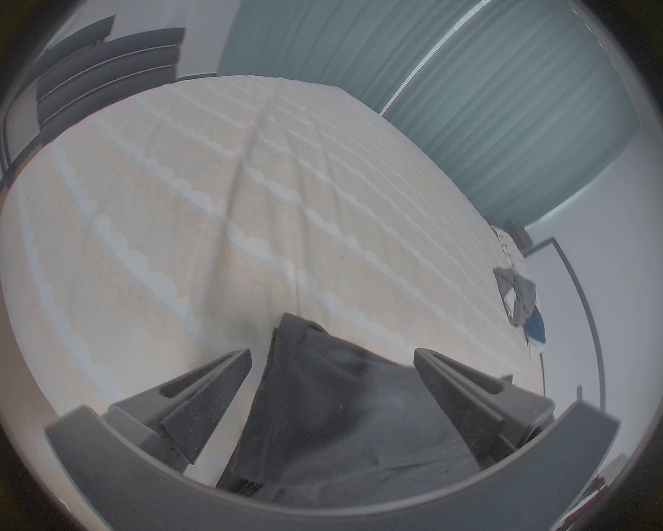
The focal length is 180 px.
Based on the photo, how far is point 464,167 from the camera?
111.8cm

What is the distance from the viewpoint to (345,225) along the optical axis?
0.214 metres

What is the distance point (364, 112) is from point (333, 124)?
0.523 metres

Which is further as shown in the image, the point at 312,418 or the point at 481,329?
the point at 481,329

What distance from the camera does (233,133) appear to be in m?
0.195

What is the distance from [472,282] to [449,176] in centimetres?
133.2

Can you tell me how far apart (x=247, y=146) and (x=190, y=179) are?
94mm

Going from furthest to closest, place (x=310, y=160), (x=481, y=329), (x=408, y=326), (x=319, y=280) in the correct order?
(x=481, y=329), (x=310, y=160), (x=408, y=326), (x=319, y=280)

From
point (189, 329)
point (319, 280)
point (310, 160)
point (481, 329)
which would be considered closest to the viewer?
point (189, 329)

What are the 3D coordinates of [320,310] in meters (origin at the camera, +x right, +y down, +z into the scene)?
(-0.008, 0.039, 0.152)

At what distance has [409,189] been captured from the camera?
0.392 meters

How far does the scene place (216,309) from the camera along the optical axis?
0.110 metres

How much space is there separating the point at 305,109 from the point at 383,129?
48.1cm

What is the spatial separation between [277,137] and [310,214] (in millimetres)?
157

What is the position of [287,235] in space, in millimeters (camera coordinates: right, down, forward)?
(-41, -29, 168)

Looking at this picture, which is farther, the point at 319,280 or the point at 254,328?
the point at 319,280

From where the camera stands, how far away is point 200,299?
0.107m

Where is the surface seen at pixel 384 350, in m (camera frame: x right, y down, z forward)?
(0.054, 0.084, 0.164)

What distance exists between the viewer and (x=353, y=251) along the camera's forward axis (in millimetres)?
202

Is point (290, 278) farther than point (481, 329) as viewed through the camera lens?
No

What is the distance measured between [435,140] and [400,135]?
0.558 meters

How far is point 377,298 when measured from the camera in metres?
0.190

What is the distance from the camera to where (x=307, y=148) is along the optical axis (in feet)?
0.845
